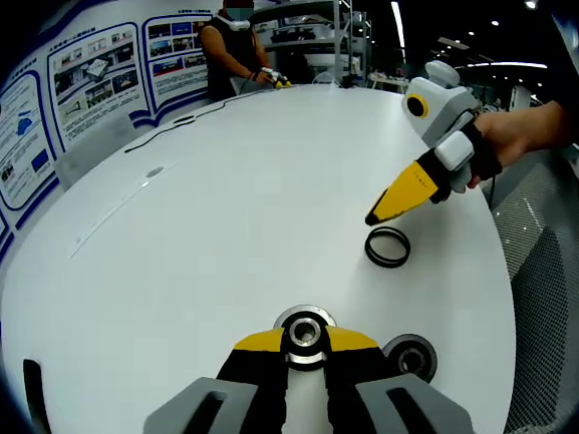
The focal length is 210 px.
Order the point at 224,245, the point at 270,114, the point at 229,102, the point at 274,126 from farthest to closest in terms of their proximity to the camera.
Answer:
the point at 229,102 > the point at 270,114 > the point at 274,126 > the point at 224,245

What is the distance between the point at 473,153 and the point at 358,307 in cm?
15.1

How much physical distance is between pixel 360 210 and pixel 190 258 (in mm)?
190

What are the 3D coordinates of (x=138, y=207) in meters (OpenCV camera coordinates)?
(-0.243, -0.019, 0.281)

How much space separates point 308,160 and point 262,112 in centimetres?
42.8

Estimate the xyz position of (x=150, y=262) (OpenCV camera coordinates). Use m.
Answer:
(-0.155, 0.047, 0.194)

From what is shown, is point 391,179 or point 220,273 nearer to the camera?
point 220,273

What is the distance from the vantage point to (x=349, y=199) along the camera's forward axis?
245 mm

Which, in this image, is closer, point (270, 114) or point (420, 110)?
point (420, 110)

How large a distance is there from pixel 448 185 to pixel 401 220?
0.286 ft

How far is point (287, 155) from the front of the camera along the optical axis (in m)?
0.351

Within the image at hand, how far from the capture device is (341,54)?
2.206 metres

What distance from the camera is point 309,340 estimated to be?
11.4 cm

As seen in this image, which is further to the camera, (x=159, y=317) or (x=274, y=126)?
(x=274, y=126)

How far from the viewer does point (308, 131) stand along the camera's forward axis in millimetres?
447

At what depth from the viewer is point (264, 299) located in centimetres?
15.8

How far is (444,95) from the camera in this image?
134 mm

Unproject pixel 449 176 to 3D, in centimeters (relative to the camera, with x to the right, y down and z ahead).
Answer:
(11.9, -3.3, 12.5)

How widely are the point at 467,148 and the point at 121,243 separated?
386mm

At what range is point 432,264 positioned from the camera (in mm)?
164

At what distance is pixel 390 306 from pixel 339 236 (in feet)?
0.279

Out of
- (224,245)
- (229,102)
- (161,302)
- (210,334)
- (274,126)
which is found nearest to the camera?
(210,334)

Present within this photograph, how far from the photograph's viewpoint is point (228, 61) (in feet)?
3.362
